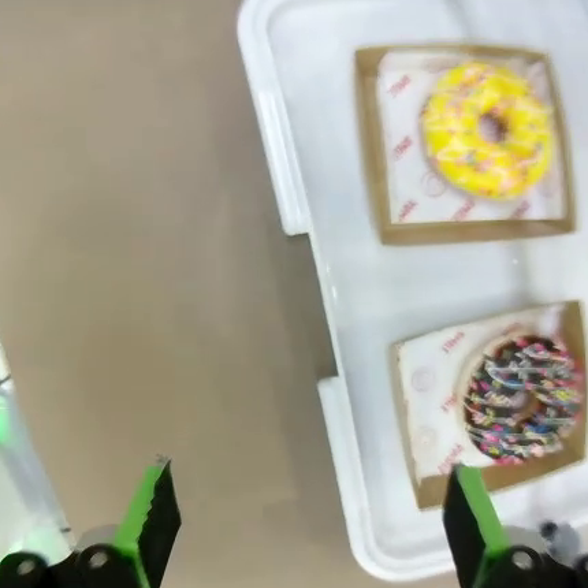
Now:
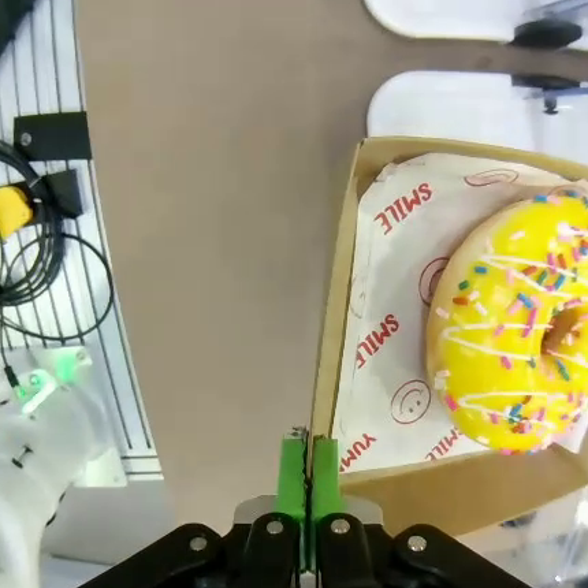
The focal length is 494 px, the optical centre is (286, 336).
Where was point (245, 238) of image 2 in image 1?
[117, 214]
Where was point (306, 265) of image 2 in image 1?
[195, 237]
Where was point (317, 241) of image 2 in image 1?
[204, 203]
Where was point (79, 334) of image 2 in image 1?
out of view
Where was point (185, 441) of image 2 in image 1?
[89, 490]
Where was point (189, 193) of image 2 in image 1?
[52, 172]
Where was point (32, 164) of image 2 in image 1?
out of view
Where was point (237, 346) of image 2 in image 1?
[126, 357]
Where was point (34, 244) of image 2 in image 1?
out of view
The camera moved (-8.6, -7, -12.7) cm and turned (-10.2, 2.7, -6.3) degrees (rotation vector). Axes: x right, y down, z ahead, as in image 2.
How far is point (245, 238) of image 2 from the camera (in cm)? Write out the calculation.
In image 1: (117, 214)
Lens distortion: too large to triangulate
Depth by eye: about 43.2 cm
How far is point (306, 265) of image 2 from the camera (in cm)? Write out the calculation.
In image 1: (195, 237)
Lens distortion: small
Corrected for the turn = (195, 237) rotated by (10.2, -2.7, 6.3) degrees = (182, 128)
Parallax in y = 128 - 265 = -137 px
Pixels from centre = 128 - 336 = -208 px
Depth = (focal length * move down - pixels from centre * move ahead) / parallax = (494 * (-7) - (-208) * (-12.7)) / (-137) = (-3458 - 2641.6) / (-137) = -6099.6 / (-137) = 44.5 cm
